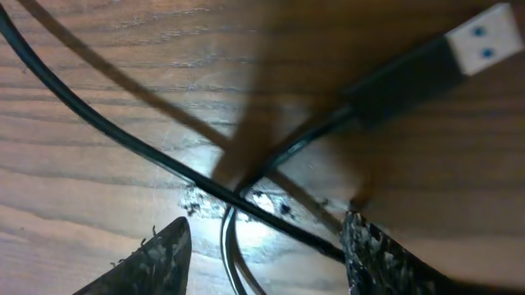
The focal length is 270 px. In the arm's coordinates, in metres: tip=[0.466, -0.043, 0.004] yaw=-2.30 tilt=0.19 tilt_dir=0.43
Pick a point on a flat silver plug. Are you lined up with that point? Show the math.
Flat silver plug: pixel (481, 41)
Spot straight below the gripper: (265, 222)
Offset right in the picture ≈ 0.058 m
Offset up in the picture ≈ 0.068 m
Picture right, in the arm's axes = (cos(yaw), sin(yaw)) = (cos(-2.30), sin(-2.30)) = (-0.666, -0.746)
Picture up, in the arm's axes = (-sin(yaw), cos(yaw)) = (0.746, -0.666)
Move = offset right × picture right + offset up × picture up = 0.058 × (-0.666, -0.746) + 0.068 × (0.746, -0.666) = (0.012, -0.089) m
Goal = tip + move = (0.466, -0.043) + (0.012, -0.089) = (0.478, -0.132) m
Distance to move = √(0.012² + (-0.089)²) = 0.090 m
Lined up (within 0.02 m)? 0.090 ≥ 0.02, so no
